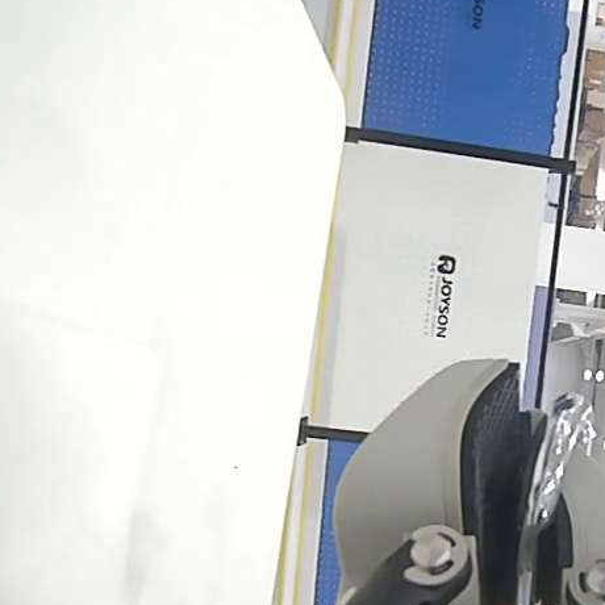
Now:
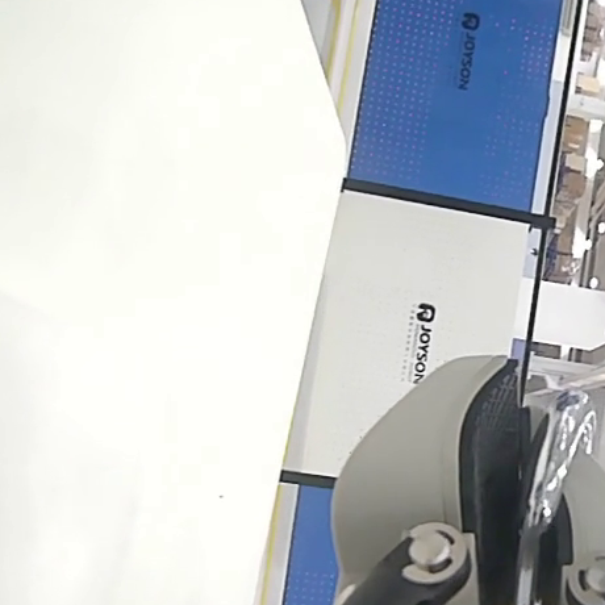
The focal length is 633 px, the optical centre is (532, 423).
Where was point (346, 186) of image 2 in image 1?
[360, 138]
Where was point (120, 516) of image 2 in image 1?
[128, 497]
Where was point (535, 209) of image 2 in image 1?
[555, 153]
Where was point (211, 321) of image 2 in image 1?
[208, 299]
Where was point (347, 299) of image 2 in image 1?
[367, 253]
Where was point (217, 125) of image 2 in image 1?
[198, 99]
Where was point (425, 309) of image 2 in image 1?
[445, 261]
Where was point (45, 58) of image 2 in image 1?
[1, 55]
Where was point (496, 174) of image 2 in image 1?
[513, 117]
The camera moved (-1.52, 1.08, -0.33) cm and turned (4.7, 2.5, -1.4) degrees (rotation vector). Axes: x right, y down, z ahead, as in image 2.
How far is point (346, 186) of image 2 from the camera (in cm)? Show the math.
In image 1: (360, 138)
Lens distortion: small
Corrected for the turn = (360, 138) rotated by (-4.7, -2.5, 1.4) degrees = (342, 191)
Parallax in y = 191 - 186 = 5 px, too small to triangulate
Depth: about 292.4 cm
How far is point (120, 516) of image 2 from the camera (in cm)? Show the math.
In image 1: (128, 497)
Lens distortion: too large to triangulate
Depth: about 27.8 cm
